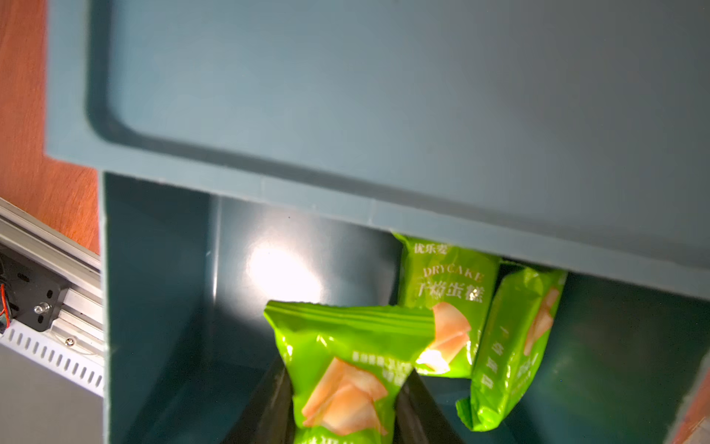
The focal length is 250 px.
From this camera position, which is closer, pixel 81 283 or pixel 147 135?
pixel 147 135

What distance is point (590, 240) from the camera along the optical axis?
6.0cm

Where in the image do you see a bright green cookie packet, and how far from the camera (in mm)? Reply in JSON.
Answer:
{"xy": [346, 346], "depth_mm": 67}

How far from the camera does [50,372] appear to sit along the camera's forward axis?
0.309 m

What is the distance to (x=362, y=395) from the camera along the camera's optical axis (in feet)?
0.219

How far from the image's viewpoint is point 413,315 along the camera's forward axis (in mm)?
71

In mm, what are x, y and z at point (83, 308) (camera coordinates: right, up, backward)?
(-316, -101, -300)

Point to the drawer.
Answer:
[154,307]

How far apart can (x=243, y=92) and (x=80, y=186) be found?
35.7cm

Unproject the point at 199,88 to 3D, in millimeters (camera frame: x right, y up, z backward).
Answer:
(-32, 27, -55)

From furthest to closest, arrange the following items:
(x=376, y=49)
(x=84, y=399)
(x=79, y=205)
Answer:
(x=84, y=399), (x=79, y=205), (x=376, y=49)

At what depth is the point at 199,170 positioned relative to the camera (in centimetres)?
5.7

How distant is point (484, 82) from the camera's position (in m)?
0.055

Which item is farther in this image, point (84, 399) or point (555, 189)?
point (84, 399)

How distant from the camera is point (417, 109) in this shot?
5.6 cm

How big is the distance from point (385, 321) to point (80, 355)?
0.432 m

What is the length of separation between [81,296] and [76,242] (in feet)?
0.202

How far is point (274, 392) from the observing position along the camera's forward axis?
6.5cm
